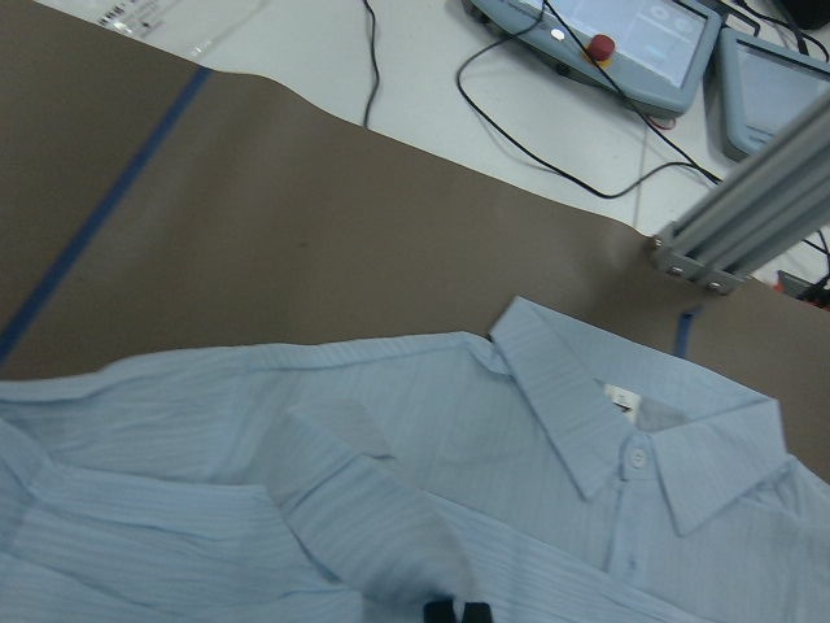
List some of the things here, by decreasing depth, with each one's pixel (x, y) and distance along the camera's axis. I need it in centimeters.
- gray tablet device: [765, 86], 73.8 cm
- gray tablet device: [659, 52], 70.6 cm
- light blue striped shirt: [558, 466], 37.3 cm
- light blue striped shirt: [343, 536], 25.2 cm

